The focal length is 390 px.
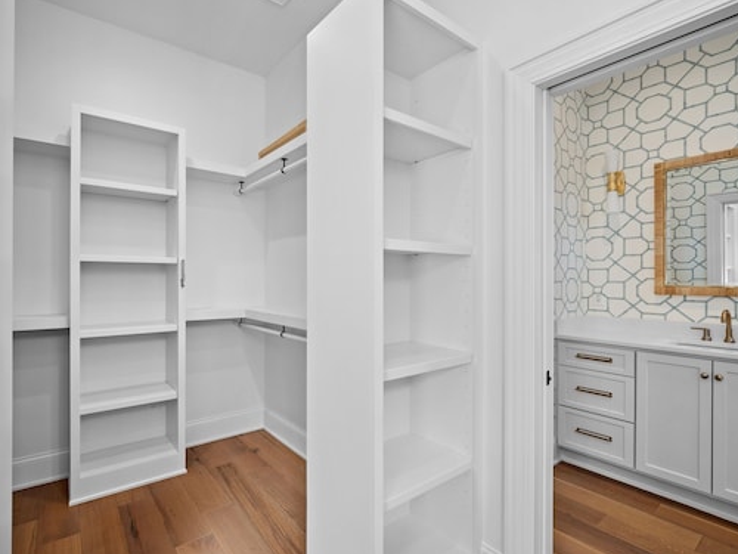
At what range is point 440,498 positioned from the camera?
164 centimetres

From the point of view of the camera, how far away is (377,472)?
1182 mm

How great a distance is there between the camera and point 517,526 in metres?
1.48

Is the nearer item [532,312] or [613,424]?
[532,312]

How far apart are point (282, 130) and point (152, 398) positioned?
1.99m

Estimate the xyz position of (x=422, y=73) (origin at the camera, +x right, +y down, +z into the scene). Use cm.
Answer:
(23, -89, 171)

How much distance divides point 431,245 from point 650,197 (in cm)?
225

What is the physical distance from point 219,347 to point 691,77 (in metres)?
3.62

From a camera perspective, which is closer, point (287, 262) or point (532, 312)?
point (532, 312)

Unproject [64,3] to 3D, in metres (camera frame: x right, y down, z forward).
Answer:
(-1.80, -1.61, 2.20)

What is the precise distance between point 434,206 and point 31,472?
2.68m

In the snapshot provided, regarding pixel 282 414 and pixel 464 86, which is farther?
pixel 282 414

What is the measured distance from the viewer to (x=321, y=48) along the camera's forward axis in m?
1.44

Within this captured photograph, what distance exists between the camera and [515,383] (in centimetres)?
148

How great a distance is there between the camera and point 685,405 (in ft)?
7.24

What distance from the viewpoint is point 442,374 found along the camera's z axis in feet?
5.37

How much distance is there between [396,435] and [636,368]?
1.60 metres

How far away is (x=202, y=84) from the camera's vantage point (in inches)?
109

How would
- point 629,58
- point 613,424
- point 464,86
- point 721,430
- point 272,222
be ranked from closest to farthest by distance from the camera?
1. point 629,58
2. point 464,86
3. point 721,430
4. point 613,424
5. point 272,222

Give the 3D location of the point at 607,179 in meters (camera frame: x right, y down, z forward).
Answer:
(1.73, -0.71, 2.91)

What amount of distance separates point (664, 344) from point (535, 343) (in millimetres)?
1343

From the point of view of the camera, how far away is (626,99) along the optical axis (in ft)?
9.28

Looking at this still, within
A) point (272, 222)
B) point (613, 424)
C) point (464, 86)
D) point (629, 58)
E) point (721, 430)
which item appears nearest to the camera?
point (629, 58)
